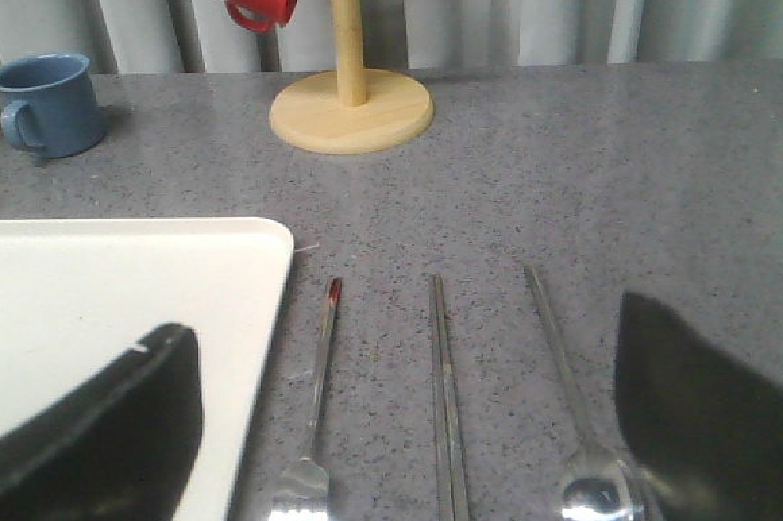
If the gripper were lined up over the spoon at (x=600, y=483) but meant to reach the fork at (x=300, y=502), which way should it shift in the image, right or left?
left
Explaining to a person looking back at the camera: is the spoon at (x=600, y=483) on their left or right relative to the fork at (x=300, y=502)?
left
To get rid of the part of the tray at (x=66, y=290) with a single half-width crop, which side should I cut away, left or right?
left
